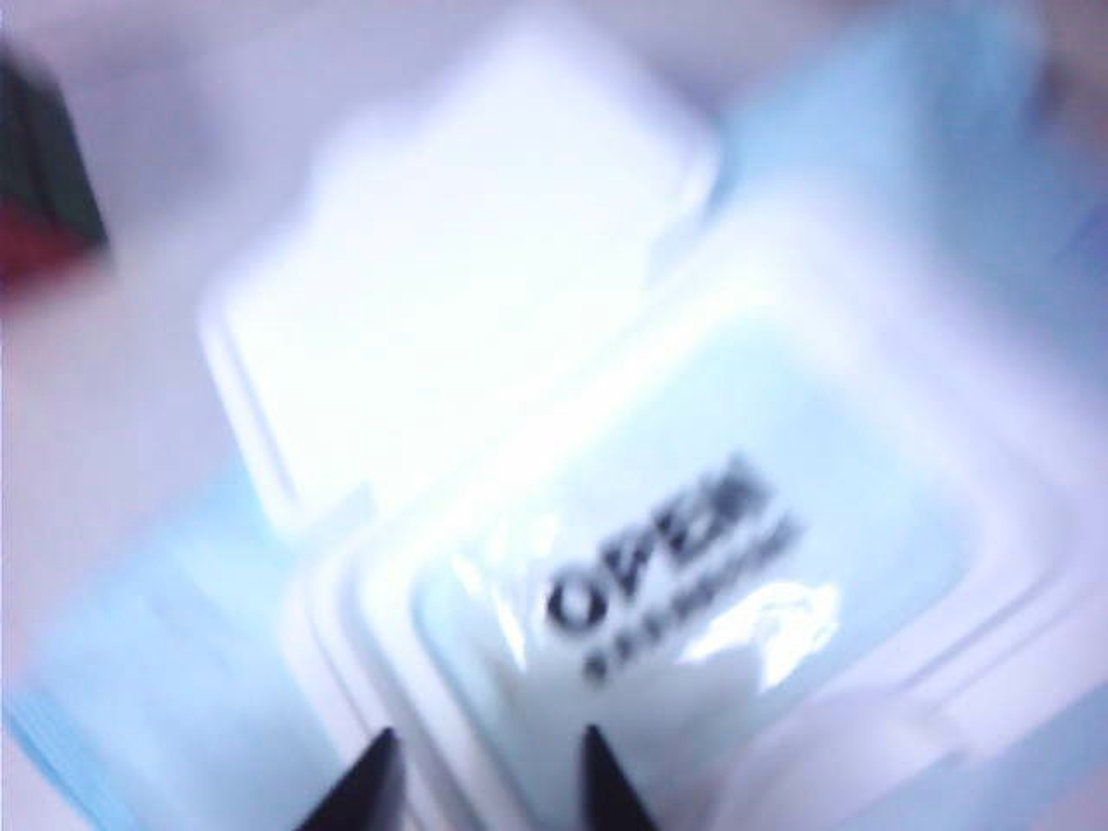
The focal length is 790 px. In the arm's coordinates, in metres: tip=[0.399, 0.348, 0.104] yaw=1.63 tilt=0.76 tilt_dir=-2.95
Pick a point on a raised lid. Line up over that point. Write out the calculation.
Raised lid: at (468, 260)
Where the gripper would land: (533, 684)
Error right in the picture ~ -0.016 m
Error up in the picture ~ 0.075 m
Picture right, in the arm's axes = (cos(yaw), sin(yaw)) = (cos(1.63), sin(1.63)) = (-0.059, 0.998)
Picture up, in the arm's axes = (-sin(yaw), cos(yaw)) = (-0.998, -0.059)
Move = error right * picture right + error up * picture up = -0.016 * (-0.059, 0.998) + 0.075 * (-0.998, -0.059) = (-0.074, -0.020) m
Target = tip + move = (0.399, 0.348) + (-0.074, -0.020) = (0.325, 0.328) m
Distance to move = sqrt((-0.074)**2 + (-0.020)**2) = 0.077 m
Lined up before moving (within 0.02 m)? 0.077 >= 0.02, so no
